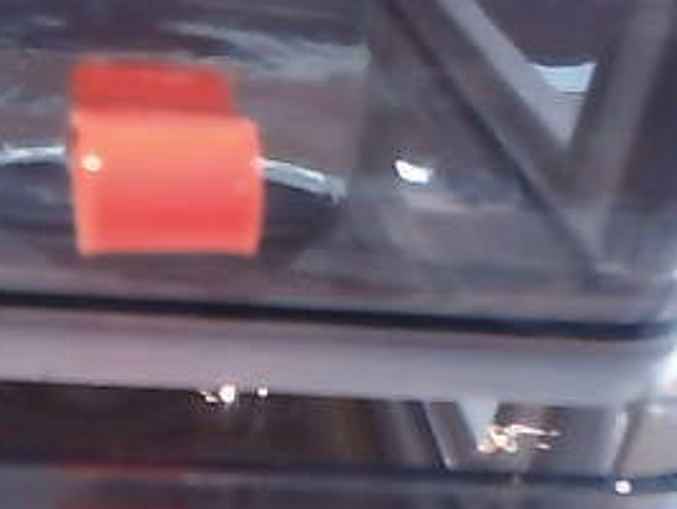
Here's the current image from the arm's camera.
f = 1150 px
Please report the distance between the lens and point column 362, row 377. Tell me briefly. Approximately 0.121 m.
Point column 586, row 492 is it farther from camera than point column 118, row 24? yes
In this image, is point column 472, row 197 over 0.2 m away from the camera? no
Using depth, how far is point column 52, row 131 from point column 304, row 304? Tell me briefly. Just about 0.030 m.
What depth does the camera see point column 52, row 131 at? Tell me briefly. It's roughly 0.107 m from the lens.
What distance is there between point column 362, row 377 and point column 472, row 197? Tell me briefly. ~0.021 m
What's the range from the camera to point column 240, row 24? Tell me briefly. Roughly 0.109 m from the viewpoint.
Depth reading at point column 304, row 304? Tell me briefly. Point column 304, row 304 sits about 0.118 m away.
